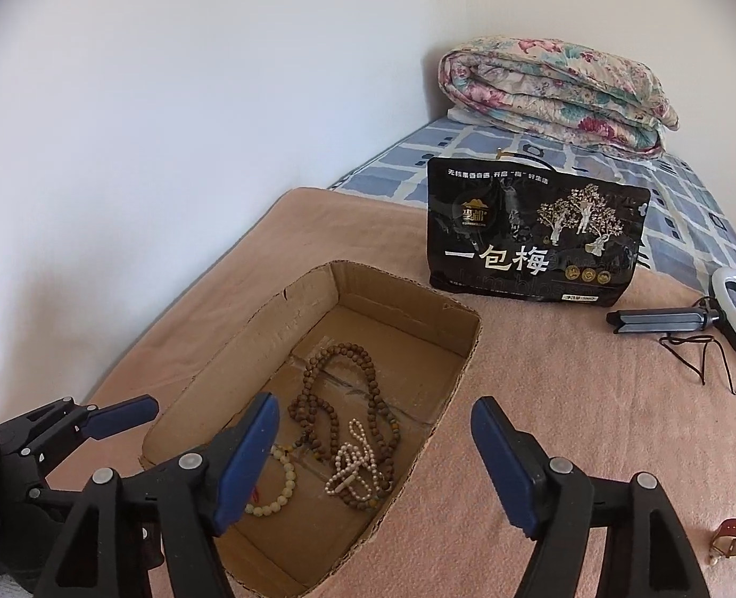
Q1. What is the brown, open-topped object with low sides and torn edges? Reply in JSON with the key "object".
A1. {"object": "cardboard box"}

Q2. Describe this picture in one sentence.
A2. Dark gripper fingers with blue pads reach over a bed where a shallow cardboard box holds strings of beads, with a black printed bag and a folded floral quilt behind it.

Q3. Which is at less depth: the open cardboard box at 454,392 or the point at 596,139?
A3. the open cardboard box at 454,392

Q4. Would you say the folded floral quilt at 555,89 lies more than 50 cm from where the camera is? Answer yes or no.
A4. yes

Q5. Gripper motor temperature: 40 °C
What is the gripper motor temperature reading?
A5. The gripper motor temperature is 40 °C.

Q6. Tell me how far it is between the pinkish-tan blanket at 555,446 and the folded floral quilt at 555,89. A rough figure will do.
A6. 93 cm

Q7. How far is the standing black bag at 534,238 from where the picture was taken? A rough figure will do.
A7. 30 cm

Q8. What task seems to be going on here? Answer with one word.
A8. Sorting

